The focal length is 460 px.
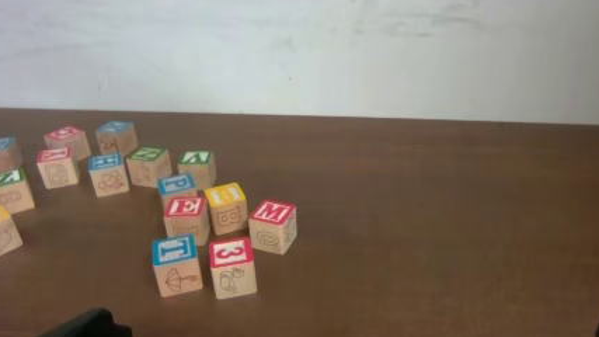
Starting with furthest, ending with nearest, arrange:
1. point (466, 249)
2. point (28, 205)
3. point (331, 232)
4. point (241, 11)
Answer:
point (241, 11)
point (28, 205)
point (331, 232)
point (466, 249)

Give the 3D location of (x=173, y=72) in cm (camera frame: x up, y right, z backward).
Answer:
(12.8, -16.6, -62.5)

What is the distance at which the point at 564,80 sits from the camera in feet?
1.85

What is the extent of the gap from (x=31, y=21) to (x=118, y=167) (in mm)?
295

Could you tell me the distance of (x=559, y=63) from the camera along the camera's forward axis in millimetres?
554

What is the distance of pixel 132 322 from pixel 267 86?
1.223ft

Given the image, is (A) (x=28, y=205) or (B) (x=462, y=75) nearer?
(A) (x=28, y=205)

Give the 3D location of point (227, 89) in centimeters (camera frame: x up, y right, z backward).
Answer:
(10.7, -9.5, -62.7)

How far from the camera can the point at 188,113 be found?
2.135 feet

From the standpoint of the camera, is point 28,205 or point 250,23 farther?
point 250,23

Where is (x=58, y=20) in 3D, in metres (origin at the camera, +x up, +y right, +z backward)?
(0.189, -0.306, -0.608)

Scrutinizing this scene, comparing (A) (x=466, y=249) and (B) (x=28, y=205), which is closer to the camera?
(A) (x=466, y=249)

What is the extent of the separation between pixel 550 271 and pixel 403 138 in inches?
10.24

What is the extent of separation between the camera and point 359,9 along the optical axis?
555mm

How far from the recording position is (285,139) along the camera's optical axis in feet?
1.87

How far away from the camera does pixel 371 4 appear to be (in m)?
0.55

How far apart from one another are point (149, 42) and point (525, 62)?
48.6 cm

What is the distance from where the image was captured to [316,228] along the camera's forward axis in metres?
0.41

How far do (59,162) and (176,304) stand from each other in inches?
9.00

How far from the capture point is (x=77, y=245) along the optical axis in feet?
1.32

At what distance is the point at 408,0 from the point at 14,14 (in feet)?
1.64

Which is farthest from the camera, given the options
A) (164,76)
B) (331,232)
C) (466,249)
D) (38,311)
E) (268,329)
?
(164,76)

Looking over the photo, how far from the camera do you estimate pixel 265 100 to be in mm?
629
